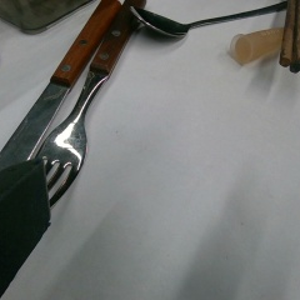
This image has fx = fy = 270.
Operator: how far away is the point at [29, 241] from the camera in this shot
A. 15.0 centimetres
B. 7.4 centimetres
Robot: B
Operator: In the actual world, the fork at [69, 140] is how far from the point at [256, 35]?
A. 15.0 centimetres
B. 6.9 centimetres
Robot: A
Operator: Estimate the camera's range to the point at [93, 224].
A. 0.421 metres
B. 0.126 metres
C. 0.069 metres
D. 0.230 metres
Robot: B
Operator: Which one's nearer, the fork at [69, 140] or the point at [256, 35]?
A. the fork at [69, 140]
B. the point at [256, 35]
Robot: A
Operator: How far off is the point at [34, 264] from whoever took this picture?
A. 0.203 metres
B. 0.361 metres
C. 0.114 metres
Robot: C
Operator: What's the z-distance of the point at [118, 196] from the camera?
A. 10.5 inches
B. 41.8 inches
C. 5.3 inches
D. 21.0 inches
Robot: C
